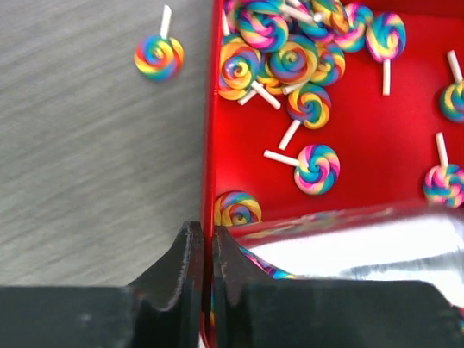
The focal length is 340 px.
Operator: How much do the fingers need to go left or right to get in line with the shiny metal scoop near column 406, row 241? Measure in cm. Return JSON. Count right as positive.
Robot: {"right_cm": 8.8}
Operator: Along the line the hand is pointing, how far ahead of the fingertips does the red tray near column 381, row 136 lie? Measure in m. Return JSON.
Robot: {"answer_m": 0.066}
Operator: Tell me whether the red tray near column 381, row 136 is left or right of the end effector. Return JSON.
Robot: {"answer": "right"}
